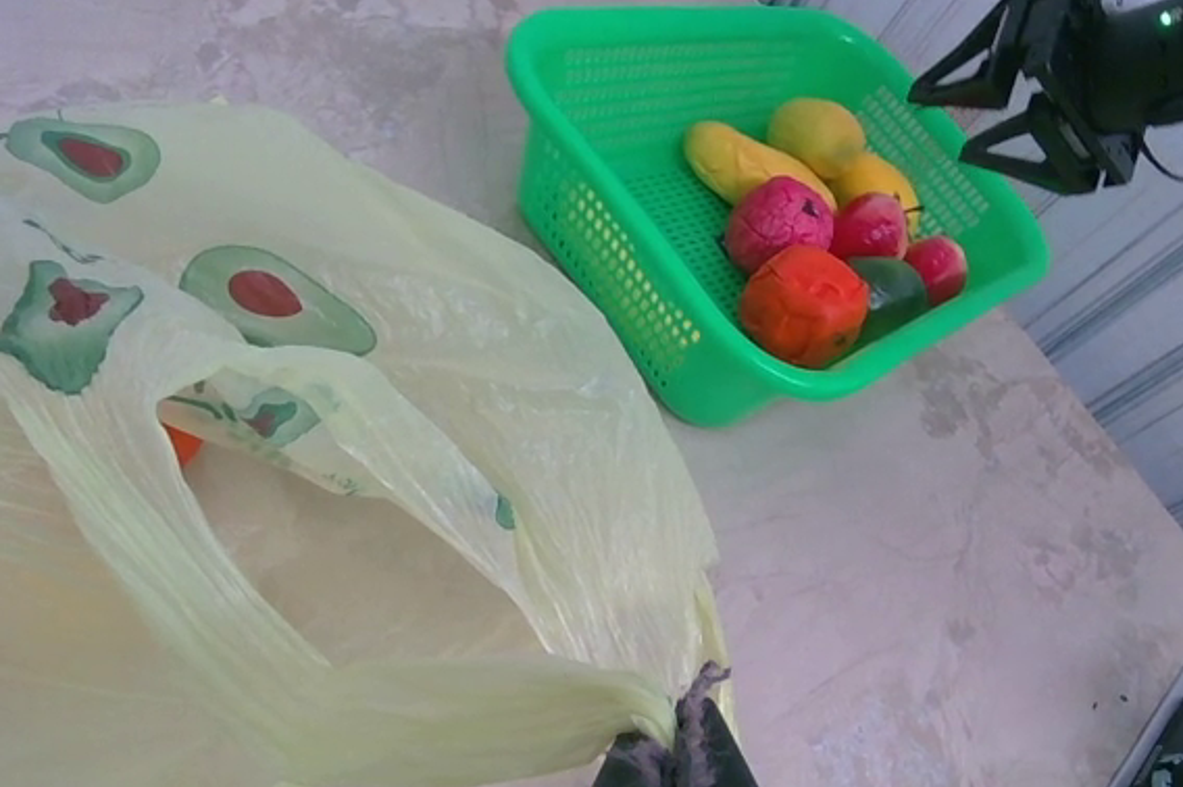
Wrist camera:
Input: Could you check if the plastic bag at (455, 617) is to the left or right of the yellow fruit at (817, 132) in this image?
Output: Left.
Input: Suppose the fingers open to 20 mm. Is the yellow fruit at (817, 132) too wide to slip between them? Reply YES or NO.
Output: YES.
Input: The basket at (613, 84) is the target. Which way does the yellow fruit at (817, 132) have to move in the image to reach it, right or left?
Output: Left.
Input: Relative to the yellow fruit at (817, 132), is the plastic bag at (455, 617) farther from or closer to the camera?
Output: Closer.
